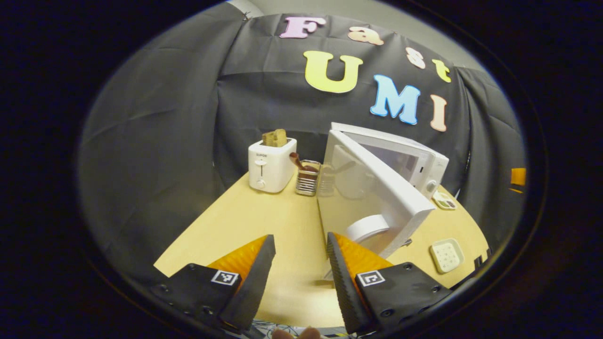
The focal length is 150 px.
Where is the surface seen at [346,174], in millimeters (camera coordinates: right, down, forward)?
(76, 2, 253)

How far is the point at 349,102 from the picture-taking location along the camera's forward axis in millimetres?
751

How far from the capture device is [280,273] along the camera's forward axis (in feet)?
0.799

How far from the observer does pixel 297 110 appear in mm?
763

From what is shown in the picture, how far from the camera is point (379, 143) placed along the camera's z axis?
38.2 cm

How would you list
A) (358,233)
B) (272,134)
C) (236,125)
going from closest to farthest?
(358,233), (272,134), (236,125)

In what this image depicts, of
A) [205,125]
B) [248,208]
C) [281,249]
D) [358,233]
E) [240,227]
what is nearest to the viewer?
[358,233]

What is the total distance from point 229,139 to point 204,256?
747 millimetres

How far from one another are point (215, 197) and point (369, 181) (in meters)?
0.913

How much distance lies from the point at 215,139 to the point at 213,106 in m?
0.235

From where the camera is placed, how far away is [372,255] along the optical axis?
0.302 feet

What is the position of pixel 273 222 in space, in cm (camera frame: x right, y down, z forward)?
(-7.9, 15.3, 38.9)

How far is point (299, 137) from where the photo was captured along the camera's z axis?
0.825 m

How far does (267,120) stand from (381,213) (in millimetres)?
794

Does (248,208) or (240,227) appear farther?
(248,208)

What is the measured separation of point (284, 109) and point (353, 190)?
0.713 meters

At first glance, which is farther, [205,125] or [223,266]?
[205,125]

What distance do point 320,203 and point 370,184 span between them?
286 mm

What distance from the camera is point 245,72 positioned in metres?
0.628

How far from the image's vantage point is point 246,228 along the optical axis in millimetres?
351

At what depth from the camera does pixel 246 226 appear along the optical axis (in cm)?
35.8

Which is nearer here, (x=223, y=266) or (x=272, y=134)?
(x=223, y=266)

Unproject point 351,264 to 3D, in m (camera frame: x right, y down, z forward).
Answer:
(0.035, 0.074, 0.084)
